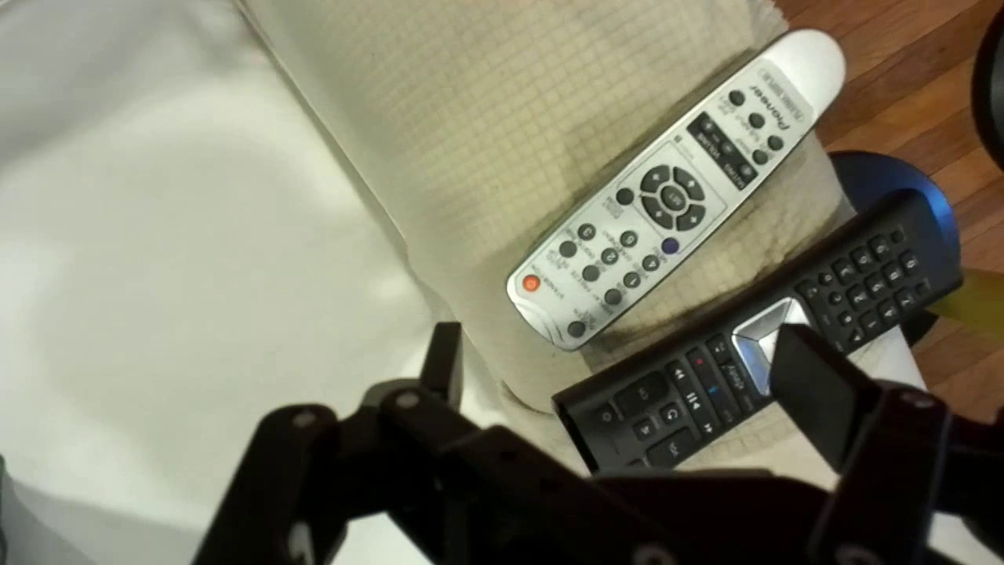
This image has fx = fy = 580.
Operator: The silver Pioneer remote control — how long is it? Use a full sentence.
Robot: Measured end to end, the silver Pioneer remote control is approximately 0.172 m.
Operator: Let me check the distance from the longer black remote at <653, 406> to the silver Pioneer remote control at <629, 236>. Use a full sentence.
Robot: The segment joining the longer black remote at <653, 406> and the silver Pioneer remote control at <629, 236> has a length of 0.074 m.
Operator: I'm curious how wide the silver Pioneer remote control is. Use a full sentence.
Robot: The silver Pioneer remote control measures 0.047 m across.
